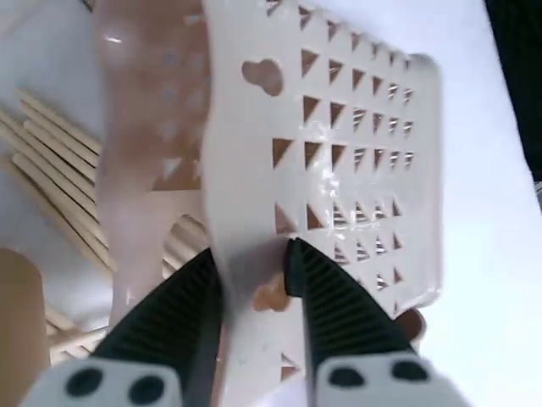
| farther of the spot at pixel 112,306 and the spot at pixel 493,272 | The spot at pixel 493,272. |
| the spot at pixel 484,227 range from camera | 314 mm. |
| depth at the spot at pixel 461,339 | 303 mm. |
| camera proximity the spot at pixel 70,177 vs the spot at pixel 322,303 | The spot at pixel 322,303. |
